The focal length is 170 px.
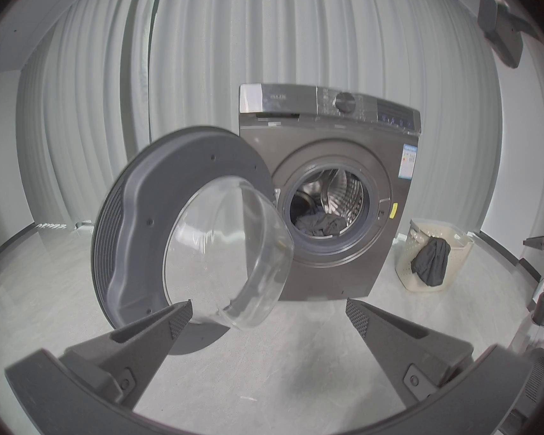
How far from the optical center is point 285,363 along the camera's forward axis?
1.536ft

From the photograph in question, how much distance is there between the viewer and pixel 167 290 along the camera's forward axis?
7.61 inches

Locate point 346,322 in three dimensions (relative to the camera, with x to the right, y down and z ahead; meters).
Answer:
(0.336, 0.462, 0.617)

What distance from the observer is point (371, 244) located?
58.2 centimetres

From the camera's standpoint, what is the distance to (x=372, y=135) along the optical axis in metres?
0.420

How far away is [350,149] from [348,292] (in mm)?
621

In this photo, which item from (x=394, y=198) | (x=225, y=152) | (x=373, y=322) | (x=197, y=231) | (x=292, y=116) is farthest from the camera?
(x=394, y=198)

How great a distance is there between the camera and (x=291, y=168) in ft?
1.590

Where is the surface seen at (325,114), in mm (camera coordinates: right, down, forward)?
(150, -282, 397)

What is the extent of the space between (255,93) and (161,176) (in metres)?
0.375

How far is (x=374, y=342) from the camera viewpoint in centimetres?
6.2

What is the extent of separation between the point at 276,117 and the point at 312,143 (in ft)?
0.416

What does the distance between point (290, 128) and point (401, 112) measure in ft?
1.213

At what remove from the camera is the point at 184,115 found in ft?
2.761

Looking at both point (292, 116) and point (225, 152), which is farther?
point (292, 116)

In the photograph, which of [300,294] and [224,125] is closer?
[300,294]

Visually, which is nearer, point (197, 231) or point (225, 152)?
point (197, 231)

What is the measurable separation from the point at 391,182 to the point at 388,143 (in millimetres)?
130

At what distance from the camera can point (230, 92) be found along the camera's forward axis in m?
0.807

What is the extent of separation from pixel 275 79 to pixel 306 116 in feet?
2.100

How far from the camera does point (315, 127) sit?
421 millimetres

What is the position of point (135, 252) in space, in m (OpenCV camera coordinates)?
(-0.152, 0.039, 0.146)

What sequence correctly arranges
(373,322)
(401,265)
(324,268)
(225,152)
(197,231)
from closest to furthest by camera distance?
(373,322) → (197,231) → (225,152) → (324,268) → (401,265)
